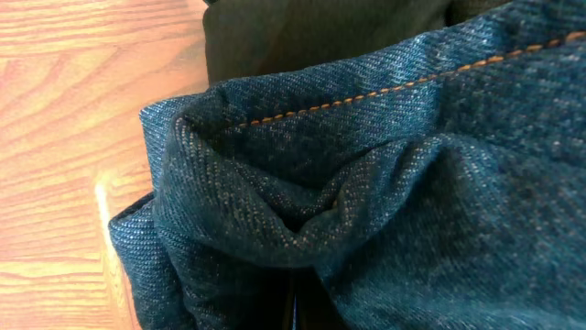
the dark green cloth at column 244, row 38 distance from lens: 0.151 meters
